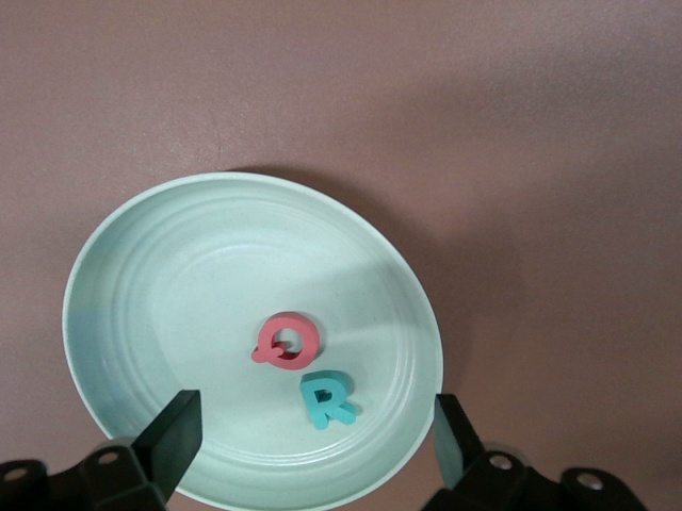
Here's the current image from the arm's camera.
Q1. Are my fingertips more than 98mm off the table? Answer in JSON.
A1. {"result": false}

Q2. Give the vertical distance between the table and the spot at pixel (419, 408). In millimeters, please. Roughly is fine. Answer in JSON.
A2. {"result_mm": 24}

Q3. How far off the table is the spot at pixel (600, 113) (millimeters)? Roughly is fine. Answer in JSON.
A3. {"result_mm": 0}

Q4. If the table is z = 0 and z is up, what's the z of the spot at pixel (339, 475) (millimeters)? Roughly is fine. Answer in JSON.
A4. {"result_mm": 18}

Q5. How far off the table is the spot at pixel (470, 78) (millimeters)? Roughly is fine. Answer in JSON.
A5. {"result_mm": 0}

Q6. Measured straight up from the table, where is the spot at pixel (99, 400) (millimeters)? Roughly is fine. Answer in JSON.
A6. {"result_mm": 24}

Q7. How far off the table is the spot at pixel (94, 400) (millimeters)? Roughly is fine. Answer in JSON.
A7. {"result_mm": 25}

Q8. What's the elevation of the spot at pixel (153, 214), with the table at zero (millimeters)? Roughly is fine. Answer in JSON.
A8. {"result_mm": 15}

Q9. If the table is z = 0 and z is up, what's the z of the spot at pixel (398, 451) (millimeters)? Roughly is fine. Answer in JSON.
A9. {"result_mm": 25}

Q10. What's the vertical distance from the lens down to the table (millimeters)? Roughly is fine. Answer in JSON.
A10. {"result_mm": 209}

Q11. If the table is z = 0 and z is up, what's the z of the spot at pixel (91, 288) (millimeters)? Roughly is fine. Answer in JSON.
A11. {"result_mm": 18}

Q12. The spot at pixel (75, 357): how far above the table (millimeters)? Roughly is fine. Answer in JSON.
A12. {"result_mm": 26}

